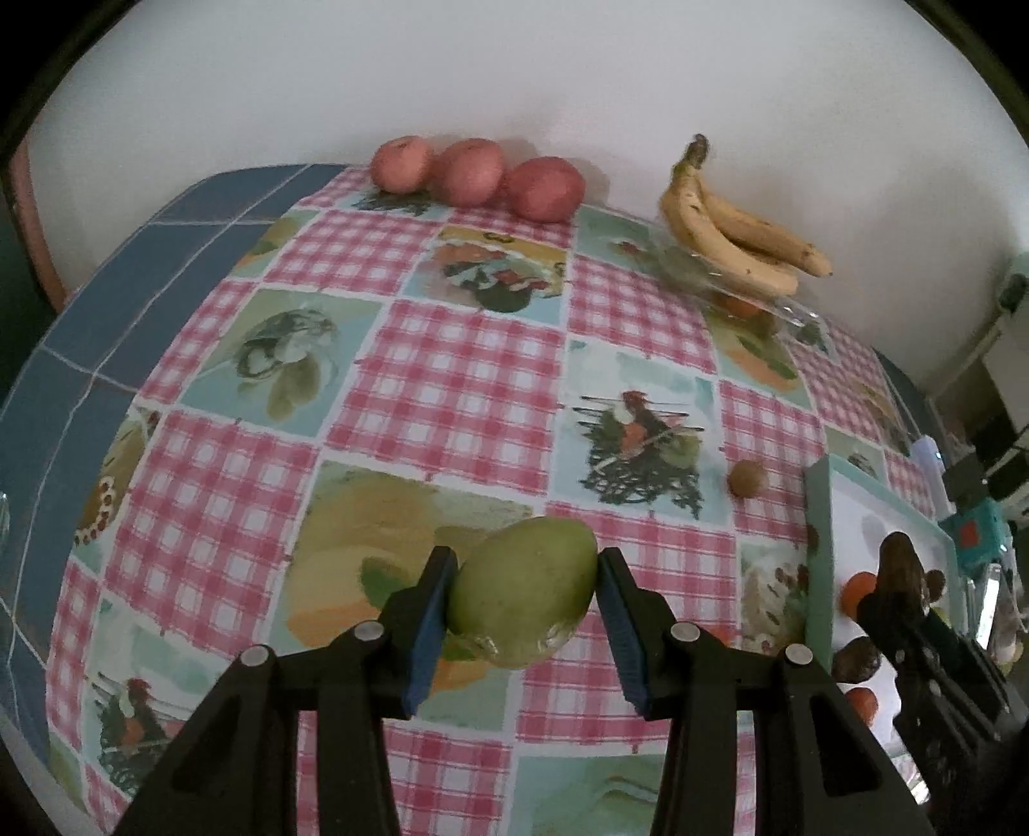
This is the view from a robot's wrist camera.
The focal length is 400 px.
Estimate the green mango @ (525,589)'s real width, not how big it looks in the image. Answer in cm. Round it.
4 centimetres.
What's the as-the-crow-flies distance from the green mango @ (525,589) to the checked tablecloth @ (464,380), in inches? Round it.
7 inches.
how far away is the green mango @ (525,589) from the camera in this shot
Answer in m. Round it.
0.09 metres.
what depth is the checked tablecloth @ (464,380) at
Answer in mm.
236 millimetres.
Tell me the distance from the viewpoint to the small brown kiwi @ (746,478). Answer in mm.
228 millimetres.
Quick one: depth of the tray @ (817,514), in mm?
225 millimetres.
